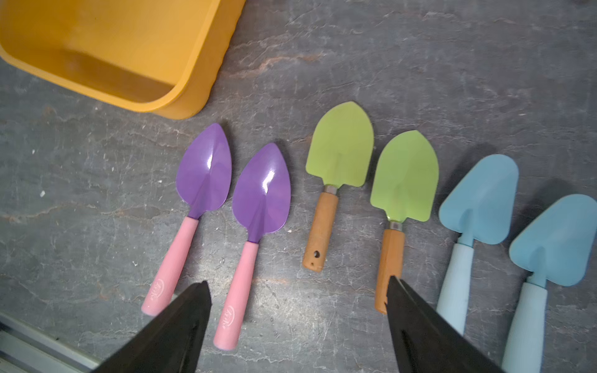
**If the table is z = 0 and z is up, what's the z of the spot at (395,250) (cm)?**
2.5 centimetres

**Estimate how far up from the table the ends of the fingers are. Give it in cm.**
16.4 centimetres

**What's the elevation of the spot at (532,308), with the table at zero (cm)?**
1.8 centimetres

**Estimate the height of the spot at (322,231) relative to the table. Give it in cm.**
2.9 centimetres

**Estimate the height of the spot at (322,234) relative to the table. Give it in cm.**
3.0 centimetres

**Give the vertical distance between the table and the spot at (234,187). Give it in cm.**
0.0 centimetres

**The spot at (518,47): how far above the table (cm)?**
0.0 centimetres

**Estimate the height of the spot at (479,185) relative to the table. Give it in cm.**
1.7 centimetres

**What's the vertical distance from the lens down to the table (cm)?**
26.3 centimetres

